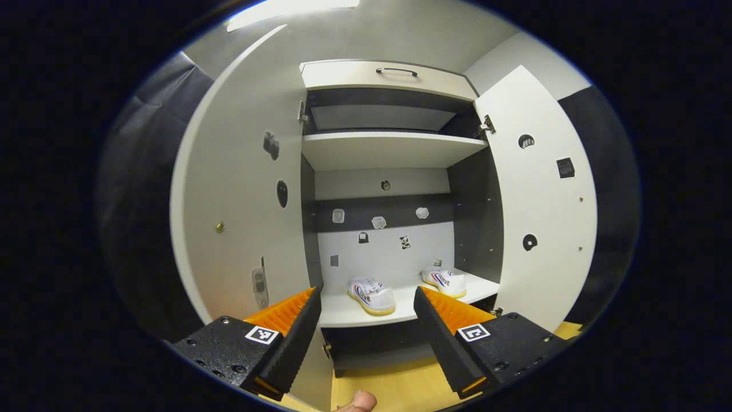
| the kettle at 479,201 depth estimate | not in frame |
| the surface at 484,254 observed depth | 43.8 cm |
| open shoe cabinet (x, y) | 394,150 |
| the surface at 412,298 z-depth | 41.2 cm |
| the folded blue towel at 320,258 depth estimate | no folded blue towel in this image |
